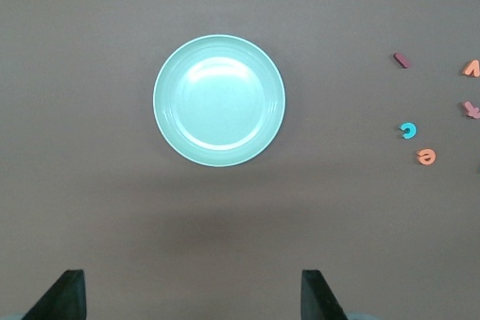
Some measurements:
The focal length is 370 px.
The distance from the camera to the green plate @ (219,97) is 56 cm.
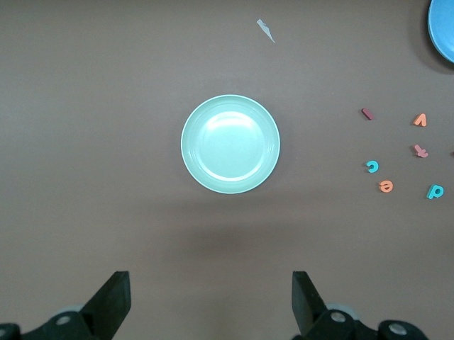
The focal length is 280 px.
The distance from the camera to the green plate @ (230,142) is 56 cm.
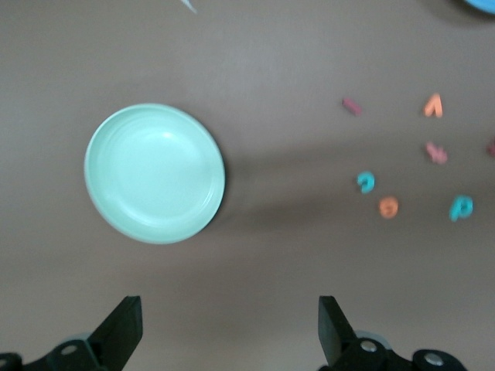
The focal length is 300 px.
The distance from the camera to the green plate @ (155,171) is 43 cm.
